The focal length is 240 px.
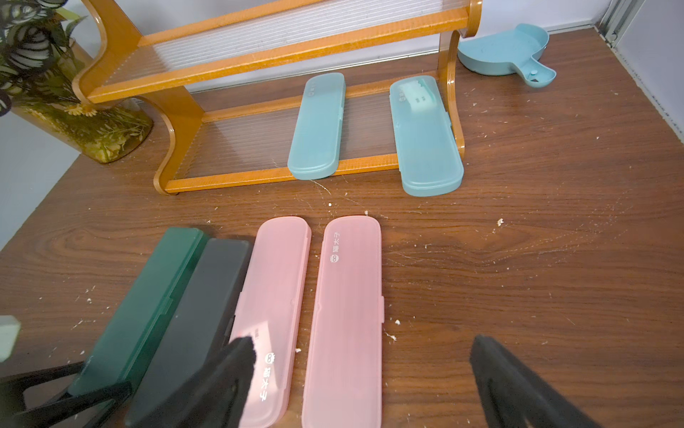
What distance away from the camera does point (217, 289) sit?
0.299 metres

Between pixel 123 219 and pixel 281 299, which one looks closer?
pixel 281 299

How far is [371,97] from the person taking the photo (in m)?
0.434

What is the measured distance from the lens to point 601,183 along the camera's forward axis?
11.47 inches

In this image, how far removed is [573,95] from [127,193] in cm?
81.7

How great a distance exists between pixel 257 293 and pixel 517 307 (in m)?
0.288

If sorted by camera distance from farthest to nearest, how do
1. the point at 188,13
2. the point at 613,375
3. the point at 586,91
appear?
the point at 188,13, the point at 586,91, the point at 613,375

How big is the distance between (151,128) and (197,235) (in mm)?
427

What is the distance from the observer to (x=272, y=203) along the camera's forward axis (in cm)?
38.6

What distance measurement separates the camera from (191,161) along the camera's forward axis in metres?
0.469

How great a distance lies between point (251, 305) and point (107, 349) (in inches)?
7.23

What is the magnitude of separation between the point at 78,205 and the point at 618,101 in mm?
980

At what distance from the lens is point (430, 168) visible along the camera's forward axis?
29.9 centimetres

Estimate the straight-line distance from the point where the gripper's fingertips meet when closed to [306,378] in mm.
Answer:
180

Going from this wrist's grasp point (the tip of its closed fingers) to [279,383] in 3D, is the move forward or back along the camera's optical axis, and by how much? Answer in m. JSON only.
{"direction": "forward", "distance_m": 0.142}

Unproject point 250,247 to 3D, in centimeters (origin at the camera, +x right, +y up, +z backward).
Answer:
(-13.8, -4.1, -32.7)

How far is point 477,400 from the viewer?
0.215 meters

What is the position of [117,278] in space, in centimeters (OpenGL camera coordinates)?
(-37.3, -9.3, -38.0)

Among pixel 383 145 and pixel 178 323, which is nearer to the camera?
pixel 178 323

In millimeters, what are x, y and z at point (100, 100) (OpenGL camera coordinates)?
(-342, 145, -325)

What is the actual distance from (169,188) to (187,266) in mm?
173

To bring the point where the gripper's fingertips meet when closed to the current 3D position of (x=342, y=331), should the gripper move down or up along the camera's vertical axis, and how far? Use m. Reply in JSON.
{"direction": "down", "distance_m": 0.063}

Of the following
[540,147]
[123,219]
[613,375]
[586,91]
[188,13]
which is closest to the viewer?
[613,375]

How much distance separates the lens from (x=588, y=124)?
33.6 cm

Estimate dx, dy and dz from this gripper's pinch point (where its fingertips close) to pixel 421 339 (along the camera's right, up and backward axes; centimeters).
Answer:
(7.2, -6.9, -15.4)

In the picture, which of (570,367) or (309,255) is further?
(309,255)

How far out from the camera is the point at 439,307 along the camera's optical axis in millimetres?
260
